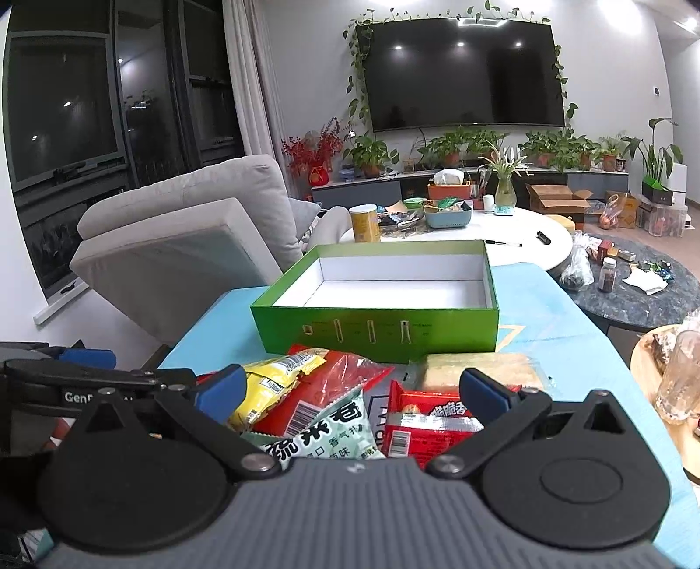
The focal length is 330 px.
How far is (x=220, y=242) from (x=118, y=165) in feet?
3.687

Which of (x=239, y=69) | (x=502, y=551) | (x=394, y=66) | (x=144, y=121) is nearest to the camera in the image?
(x=502, y=551)

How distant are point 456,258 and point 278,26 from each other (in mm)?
2757

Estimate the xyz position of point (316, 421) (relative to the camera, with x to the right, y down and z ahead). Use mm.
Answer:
(-24, 86, 202)

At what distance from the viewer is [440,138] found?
2.231 metres

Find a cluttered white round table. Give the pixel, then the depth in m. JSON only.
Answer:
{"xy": [524, 245], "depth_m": 0.835}

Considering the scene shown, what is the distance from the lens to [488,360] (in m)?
0.281

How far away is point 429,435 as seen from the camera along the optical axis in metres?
0.204

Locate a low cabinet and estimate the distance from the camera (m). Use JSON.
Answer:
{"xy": [363, 193], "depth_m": 2.408}

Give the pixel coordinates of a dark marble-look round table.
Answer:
(639, 297)

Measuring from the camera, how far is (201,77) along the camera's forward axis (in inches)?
65.38

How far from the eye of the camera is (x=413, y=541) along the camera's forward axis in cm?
3.7

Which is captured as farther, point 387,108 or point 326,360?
point 387,108

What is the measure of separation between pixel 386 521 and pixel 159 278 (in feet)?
2.409

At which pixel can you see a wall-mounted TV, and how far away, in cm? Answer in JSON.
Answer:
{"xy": [463, 71], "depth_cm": 197.5}

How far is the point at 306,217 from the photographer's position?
0.906 meters

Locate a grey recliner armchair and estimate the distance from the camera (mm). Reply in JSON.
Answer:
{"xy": [187, 236], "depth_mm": 527}

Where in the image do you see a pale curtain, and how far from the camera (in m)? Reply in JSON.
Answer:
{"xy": [250, 84], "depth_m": 1.959}

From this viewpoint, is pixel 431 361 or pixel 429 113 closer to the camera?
pixel 431 361

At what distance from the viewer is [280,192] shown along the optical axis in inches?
25.83

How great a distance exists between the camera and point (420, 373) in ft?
0.989

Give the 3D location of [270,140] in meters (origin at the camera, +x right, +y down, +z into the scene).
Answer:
(-0.641, -1.155, 2.257)

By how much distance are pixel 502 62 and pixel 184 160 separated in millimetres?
2405
